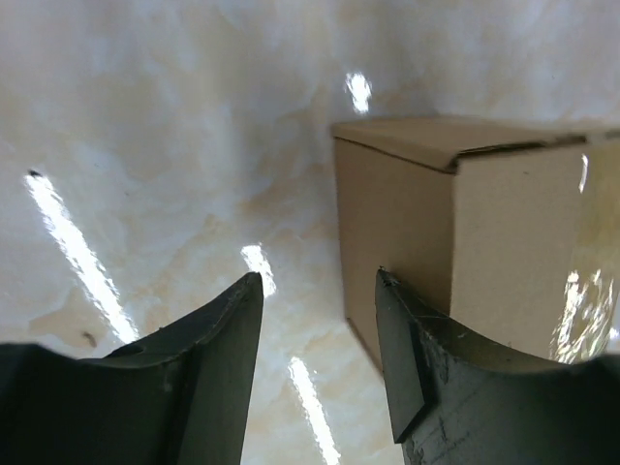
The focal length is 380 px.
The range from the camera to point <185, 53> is 157 mm.
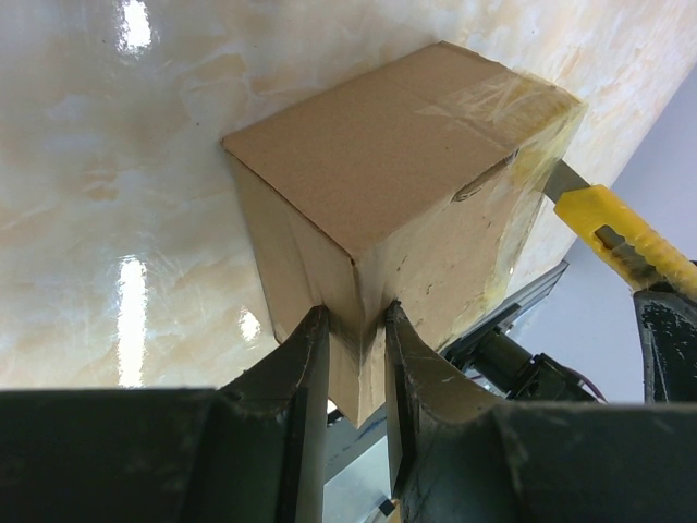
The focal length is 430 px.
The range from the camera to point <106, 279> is 123 mm.
